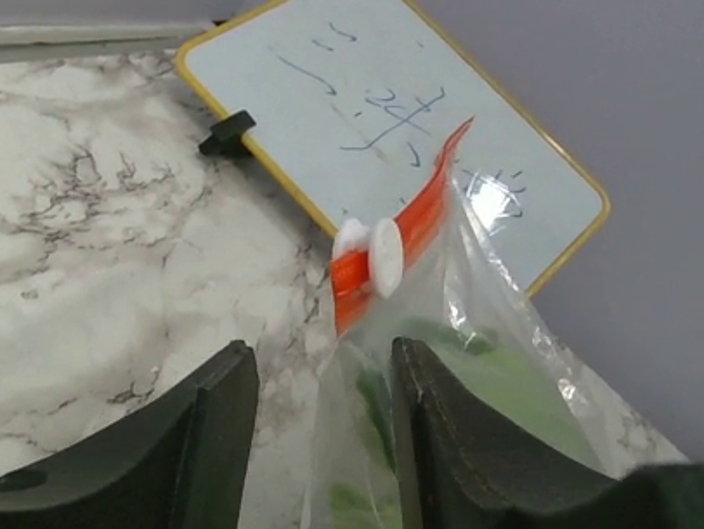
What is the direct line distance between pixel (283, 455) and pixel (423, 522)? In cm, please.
24.6 centimetres.

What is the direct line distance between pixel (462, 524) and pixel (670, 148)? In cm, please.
63.2 centimetres.

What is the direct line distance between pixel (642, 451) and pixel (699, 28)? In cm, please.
37.2 centimetres.

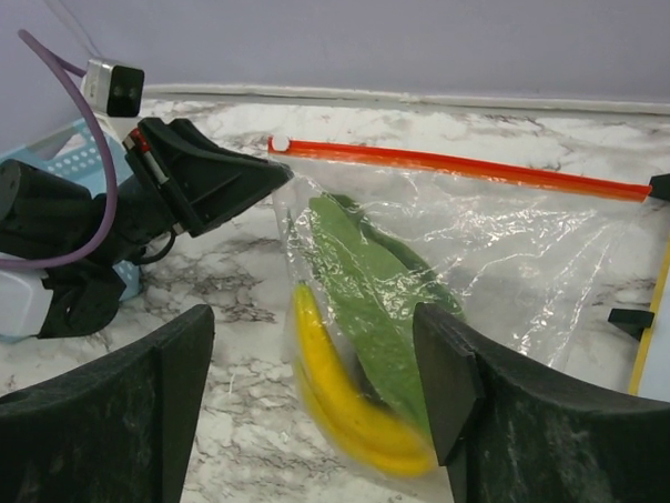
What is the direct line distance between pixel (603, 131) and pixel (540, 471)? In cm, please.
52.2 centimetres.

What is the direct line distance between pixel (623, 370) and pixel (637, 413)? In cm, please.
37.6 centimetres.

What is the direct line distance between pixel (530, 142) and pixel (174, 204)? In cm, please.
39.4 centimetres.

